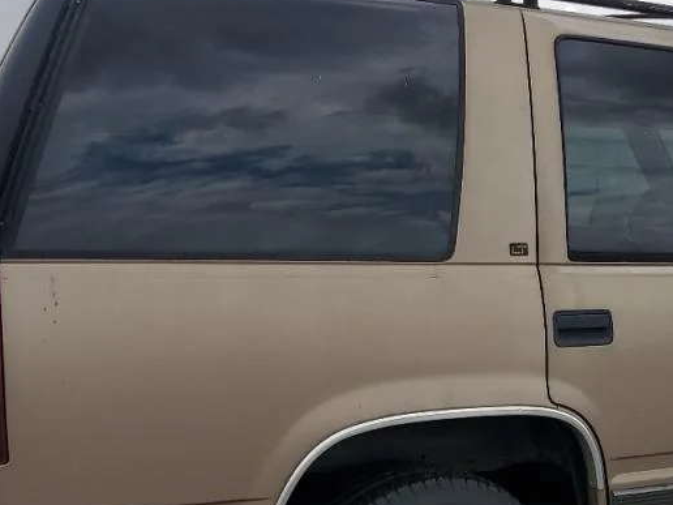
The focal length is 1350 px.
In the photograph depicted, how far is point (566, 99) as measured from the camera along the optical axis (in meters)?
3.61

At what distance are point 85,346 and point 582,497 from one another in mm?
1453

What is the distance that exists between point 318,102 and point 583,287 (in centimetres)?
83

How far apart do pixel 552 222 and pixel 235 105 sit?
0.89 meters

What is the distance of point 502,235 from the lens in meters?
3.38

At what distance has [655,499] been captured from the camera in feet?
11.8

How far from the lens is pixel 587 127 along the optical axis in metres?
3.62

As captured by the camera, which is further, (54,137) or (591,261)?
(591,261)

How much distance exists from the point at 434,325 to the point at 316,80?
64 cm

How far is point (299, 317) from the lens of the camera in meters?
3.05

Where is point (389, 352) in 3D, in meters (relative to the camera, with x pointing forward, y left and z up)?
(3.15, -0.12, -0.23)

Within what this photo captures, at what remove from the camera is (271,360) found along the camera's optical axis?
3.01 metres

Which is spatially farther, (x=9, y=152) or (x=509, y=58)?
(x=509, y=58)

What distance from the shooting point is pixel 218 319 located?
2.96 meters

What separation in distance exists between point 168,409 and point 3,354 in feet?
1.18

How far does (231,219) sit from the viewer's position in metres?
3.06

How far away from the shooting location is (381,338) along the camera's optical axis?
314 cm

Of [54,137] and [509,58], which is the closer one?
[54,137]

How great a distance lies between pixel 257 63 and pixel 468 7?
0.66m

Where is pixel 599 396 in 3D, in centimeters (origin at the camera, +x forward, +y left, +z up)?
(343, -68, -37)

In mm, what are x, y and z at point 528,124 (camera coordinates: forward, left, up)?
(3510, -500, 331)
